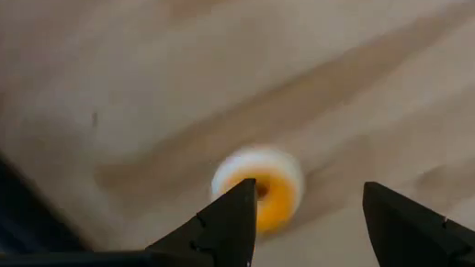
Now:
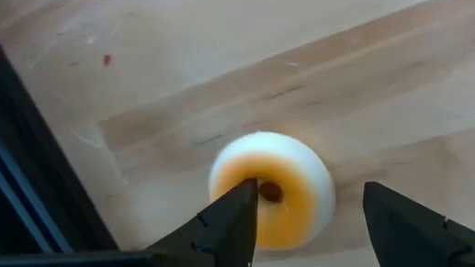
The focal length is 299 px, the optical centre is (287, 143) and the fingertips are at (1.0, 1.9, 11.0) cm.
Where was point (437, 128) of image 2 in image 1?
[359, 129]
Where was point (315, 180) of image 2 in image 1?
[293, 175]
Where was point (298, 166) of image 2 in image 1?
[283, 170]
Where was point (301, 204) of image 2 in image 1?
[283, 194]
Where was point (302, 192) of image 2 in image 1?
[284, 186]
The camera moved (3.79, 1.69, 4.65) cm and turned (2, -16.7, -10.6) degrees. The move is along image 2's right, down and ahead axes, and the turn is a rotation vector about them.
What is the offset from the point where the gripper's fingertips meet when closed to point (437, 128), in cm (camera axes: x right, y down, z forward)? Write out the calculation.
In image 1: (359, 129)
Lens distortion: small
Without the rotation = (359, 129) rotated by (-2, 16.7, 10.6) degrees = (461, 162)
Parallax in y = 162 − 128 = 34 px
Pixels from centre = 162 − 143 = 19 px
Depth = (focal length × move down − pixels from centre × move ahead) / parallax = (299 × 1.69 − 19 × 4.65) / 34 = (505.31 − 88.35) / 34 = 416.96 / 34 = 12.3 cm
Right of the camera = (x − centre x) × depth / focal length = (437 − 287) × 12.3 / 299 = 6.2 cm
Down from the camera = (y − centre y) × depth / focal length = (128 − 143) × 12.3 / 299 = -0.6 cm
Offset = (right, down, depth) − fingertips = (6.2, -0.6, 12.3) − (1.0, 1.9, 11.0) = (5.2, -2.5, 1.3) cm
Would closing now pinch that exact spot? no
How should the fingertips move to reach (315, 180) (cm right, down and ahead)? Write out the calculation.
In image 1: (293, 175)
Lens distortion: small
Without the rotation = (293, 175) rotated by (-2, 16.7, 10.6) degrees = (375, 196)
Parallax in x = 375 − 315 = 60 px
Pixels from centre = 375 − 287 = 88 px
Depth = (focal length × move right − pixels from centre × move ahead) / parallax = (299 × 3.79 − 88 × 4.65) / 60 = (1133.21 − 409.2) / 60 = 724.01 / 60 = 12.1 cm
Right of the camera = (x − centre x) × depth / focal length = (315 − 287) × 12.1 / 299 = 1.1 cm
Down from the camera = (y − centre y) × depth / focal length = (180 − 143) × 12.1 / 299 = 1.5 cm
Offset = (right, down, depth) − fingertips = (1.1, 1.5, 12.1) − (1.0, 1.9, 11.0) = (0.1, -0.4, 1.1) cm
Would closing now pinch that exact spot? maybe
